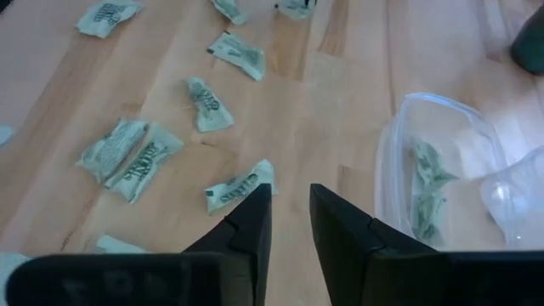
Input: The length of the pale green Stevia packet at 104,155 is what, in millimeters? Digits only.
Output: 47
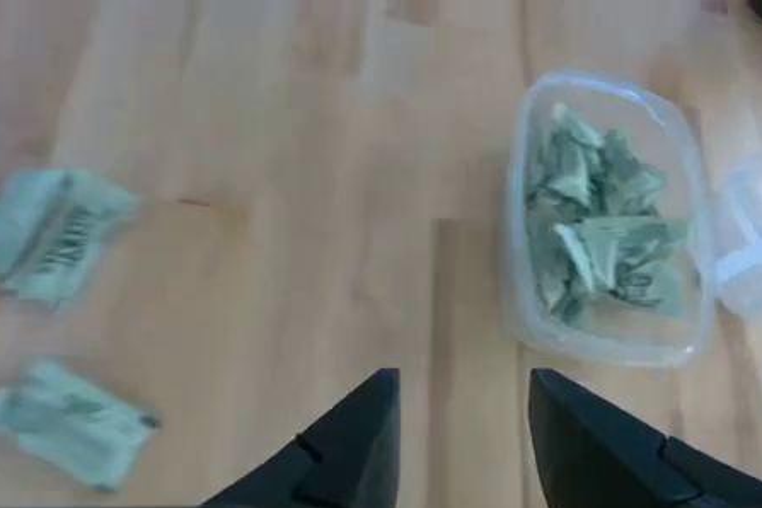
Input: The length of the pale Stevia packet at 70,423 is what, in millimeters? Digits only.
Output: 53
